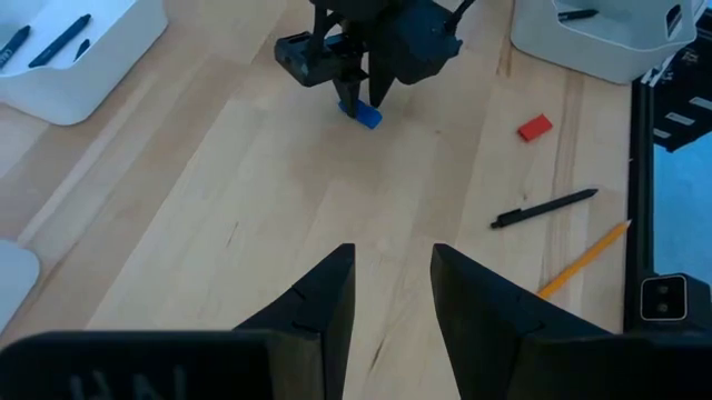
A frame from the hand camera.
Prompt: Is the gripper to the left of the wider white bin located at 58,90 in the image? Return a boolean.
Response: false

Prompt: wrist cam: the blue eraser located at 369,117 above or below the jaws' center line, how far
Measure in m. Number only. Use signs: + is down.
Response: -0.008

Prompt: Distance the end effector must still advance to come level with the blue eraser located at 369,117? Measure in m. Number only.
Response: 0.319

Prompt: Determine the axial distance between the fingertips and the wider white bin located at 58,90. Measure in m. Number only.
Response: 0.240

